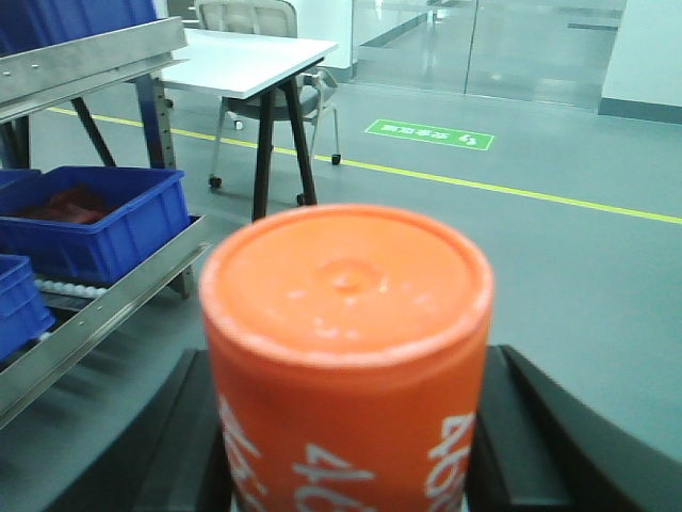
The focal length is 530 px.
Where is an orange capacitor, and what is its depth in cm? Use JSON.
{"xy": [346, 321], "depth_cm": 7.5}
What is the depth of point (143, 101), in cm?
145.4
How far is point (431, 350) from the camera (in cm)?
7.1
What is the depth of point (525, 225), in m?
2.349
